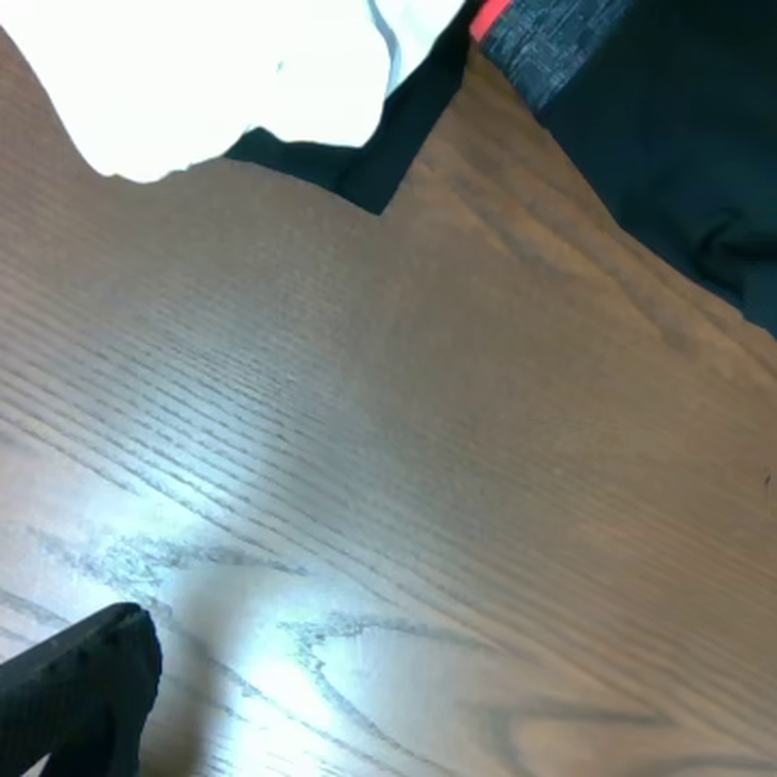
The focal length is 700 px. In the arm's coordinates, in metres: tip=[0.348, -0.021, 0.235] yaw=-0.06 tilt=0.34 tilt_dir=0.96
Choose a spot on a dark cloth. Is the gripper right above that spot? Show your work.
Dark cloth: at (361, 173)
Where the gripper would land: (393, 375)
Offset right in the picture ≈ -0.013 m
Offset up in the picture ≈ 0.089 m
Picture right, in the arm's axes = (cos(yaw), sin(yaw)) = (cos(-0.06), sin(-0.06)) = (0.998, -0.060)
Picture up, in the arm's axes = (-sin(yaw), cos(yaw)) = (0.060, 0.998)
Move = offset right × picture right + offset up × picture up = -0.013 × (0.998, -0.060) + 0.089 × (0.060, 0.998) = (-0.008, 0.090) m
New position = tip + move = (0.348, -0.021) + (-0.008, 0.090) = (0.340, 0.069) m
Distance to move = √((-0.008)² + 0.090²) = 0.090 m
Lined up (within 0.02 m)? 0.090 ≥ 0.02, so no
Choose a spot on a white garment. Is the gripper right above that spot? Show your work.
White garment: at (169, 74)
Where the gripper would land: (393, 375)
Offset right in the picture ≈ -0.081 m
Offset up in the picture ≈ 0.117 m
Picture right, in the arm's axes = (cos(yaw), sin(yaw)) = (cos(-0.06), sin(-0.06)) = (0.998, -0.060)
Picture up, in the arm's axes = (-sin(yaw), cos(yaw)) = (0.060, 0.998)
Move = offset right × picture right + offset up × picture up = -0.081 × (0.998, -0.060) + 0.117 × (0.060, 0.998) = (-0.074, 0.122) m
New position = tip + move = (0.348, -0.021) + (-0.074, 0.122) = (0.274, 0.101) m
Distance to move = √((-0.074)² + 0.122²) = 0.143 m
Lined up (within 0.02 m)? 0.143 ≥ 0.02, so no
